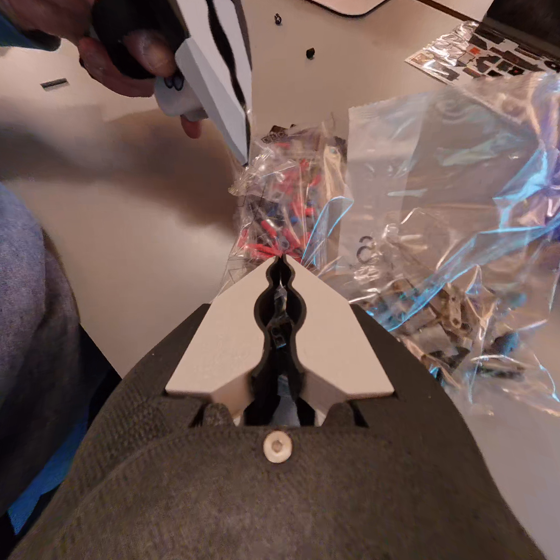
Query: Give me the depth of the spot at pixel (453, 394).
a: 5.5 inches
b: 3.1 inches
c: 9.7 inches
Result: a: 5.5 inches
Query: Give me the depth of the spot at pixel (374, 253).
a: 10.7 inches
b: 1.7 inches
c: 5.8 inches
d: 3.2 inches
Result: c: 5.8 inches
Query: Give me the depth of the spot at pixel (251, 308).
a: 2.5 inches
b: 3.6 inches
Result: b: 3.6 inches
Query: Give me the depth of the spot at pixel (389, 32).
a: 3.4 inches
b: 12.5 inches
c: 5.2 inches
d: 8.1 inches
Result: b: 12.5 inches
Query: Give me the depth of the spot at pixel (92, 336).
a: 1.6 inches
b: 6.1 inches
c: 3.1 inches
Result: b: 6.1 inches
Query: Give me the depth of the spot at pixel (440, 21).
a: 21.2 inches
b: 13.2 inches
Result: b: 13.2 inches
